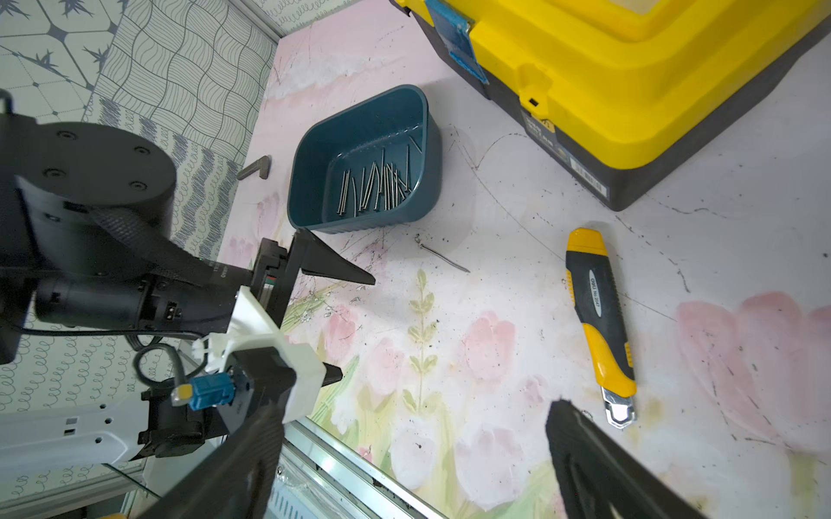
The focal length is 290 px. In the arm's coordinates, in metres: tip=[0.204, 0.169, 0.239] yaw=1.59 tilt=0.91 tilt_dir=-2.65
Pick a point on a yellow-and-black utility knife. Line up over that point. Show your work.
Yellow-and-black utility knife: at (598, 314)
Where the gripper would land: (534, 378)
Offset right in the picture ≈ 0.061 m
Offset up in the picture ≈ 0.051 m
Picture right, in the arm's axes = (cos(yaw), sin(yaw)) = (cos(1.59), sin(1.59)) = (-0.019, 1.000)
Picture up, in the arm's axes = (-sin(yaw), cos(yaw)) = (-1.000, -0.019)
Move = offset right × picture right + offset up × picture up = 0.061 × (-0.019, 1.000) + 0.051 × (-1.000, -0.019) = (-0.052, 0.060) m
Goal = tip + move = (0.204, 0.169) + (-0.052, 0.060) = (0.152, 0.229) m
Distance to move = √((-0.052)² + 0.060²) = 0.079 m
Lined up to begin with (within 0.02 m)? 0.079 ≥ 0.02, so no
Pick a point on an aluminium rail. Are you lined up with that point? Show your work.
Aluminium rail: at (351, 463)
Where the gripper would land: (534, 378)
Offset right in the picture ≈ -0.238 m
Offset up in the picture ≈ -0.106 m
Picture right, in the arm's axes = (cos(yaw), sin(yaw)) = (cos(1.59), sin(1.59)) = (-0.019, 1.000)
Picture up, in the arm's axes = (-sin(yaw), cos(yaw)) = (-1.000, -0.019)
Move = offset right × picture right + offset up × picture up = -0.238 × (-0.019, 1.000) + (-0.106) × (-1.000, -0.019) = (0.111, -0.236) m
Goal = tip + move = (0.204, 0.169) + (0.111, -0.236) = (0.315, -0.067) m
Distance to move = √(0.111² + (-0.236)²) = 0.261 m
Lined up (within 0.02 m)? 0.261 ≥ 0.02, so no
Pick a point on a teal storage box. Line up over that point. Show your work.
Teal storage box: at (360, 121)
Where the gripper would land: (534, 378)
Offset right in the picture ≈ -0.195 m
Offset up in the picture ≈ 0.327 m
Picture right, in the arm's axes = (cos(yaw), sin(yaw)) = (cos(1.59), sin(1.59)) = (-0.019, 1.000)
Picture up, in the arm's axes = (-sin(yaw), cos(yaw)) = (-1.000, -0.019)
Move = offset right × picture right + offset up × picture up = -0.195 × (-0.019, 1.000) + 0.327 × (-1.000, -0.019) = (-0.323, -0.201) m
Goal = tip + move = (0.204, 0.169) + (-0.323, -0.201) = (-0.119, -0.032) m
Distance to move = √((-0.323)² + (-0.201)²) = 0.380 m
Lined up to begin with (within 0.02 m)? 0.380 ≥ 0.02, so no
